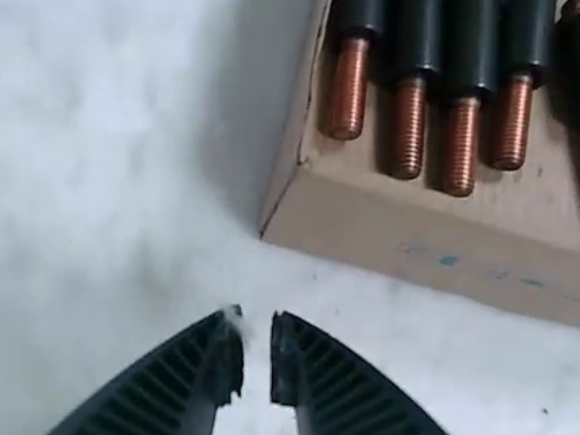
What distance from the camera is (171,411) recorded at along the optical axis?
100 mm

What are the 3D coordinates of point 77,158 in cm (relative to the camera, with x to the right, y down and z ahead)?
(-6.0, -1.7, 17.2)

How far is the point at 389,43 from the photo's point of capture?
0.192 m

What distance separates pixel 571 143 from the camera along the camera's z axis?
20.0cm

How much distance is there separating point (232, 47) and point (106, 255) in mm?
76

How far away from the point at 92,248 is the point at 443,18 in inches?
4.98

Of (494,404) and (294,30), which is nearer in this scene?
(494,404)

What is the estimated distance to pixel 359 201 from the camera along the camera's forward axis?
0.136 m

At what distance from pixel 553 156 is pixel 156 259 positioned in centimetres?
13.0

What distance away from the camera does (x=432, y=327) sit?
0.172 metres

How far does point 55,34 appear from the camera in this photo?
18.4 cm

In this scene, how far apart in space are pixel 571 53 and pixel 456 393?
119 mm

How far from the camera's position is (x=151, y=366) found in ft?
0.368

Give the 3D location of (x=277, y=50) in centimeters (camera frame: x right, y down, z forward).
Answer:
(-0.4, -5.3, 19.5)

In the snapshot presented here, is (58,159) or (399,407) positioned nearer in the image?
(399,407)

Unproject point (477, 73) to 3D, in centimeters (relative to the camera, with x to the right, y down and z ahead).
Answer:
(5.6, -4.3, 18.4)

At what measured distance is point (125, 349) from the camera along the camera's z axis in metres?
0.156

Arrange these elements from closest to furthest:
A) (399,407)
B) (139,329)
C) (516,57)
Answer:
1. (399,407)
2. (139,329)
3. (516,57)

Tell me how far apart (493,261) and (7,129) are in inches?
5.33

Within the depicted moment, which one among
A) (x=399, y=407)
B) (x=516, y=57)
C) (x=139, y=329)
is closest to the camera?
(x=399, y=407)

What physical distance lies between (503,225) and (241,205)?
7.4cm

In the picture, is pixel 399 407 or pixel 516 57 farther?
pixel 516 57

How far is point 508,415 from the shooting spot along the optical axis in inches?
6.56
